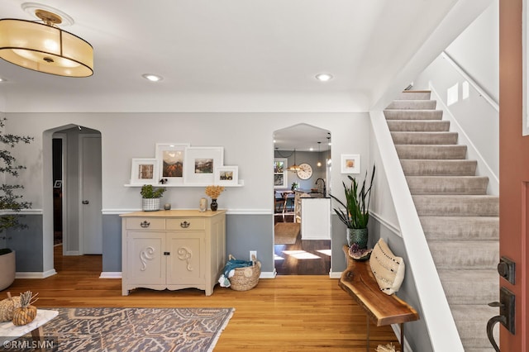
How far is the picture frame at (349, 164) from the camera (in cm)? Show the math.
Endpoints: (340, 164), (360, 164)
Physical size ≈ 26.5 cm
Size in the image = 360 - 340 = 20 px
Focal length ≈ 270 px
Depth = focal length · physical size / size in the image = 270 · 26.5 / 20 = 357.8 cm
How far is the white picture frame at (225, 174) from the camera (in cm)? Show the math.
Endpoints: (214, 176), (238, 176)
Physical size ≈ 31.3 cm
Size in the image = 238 - 214 = 24 px
Depth = focal length · physical size / size in the image = 270 · 31.3 / 24 = 352.1 cm
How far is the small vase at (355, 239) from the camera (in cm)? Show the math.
Endpoints: (346, 238), (368, 238)
Physical size ≈ 24.4 cm
Size in the image = 368 - 346 = 22 px
Depth = focal length · physical size / size in the image = 270 · 24.4 / 22 = 299.5 cm
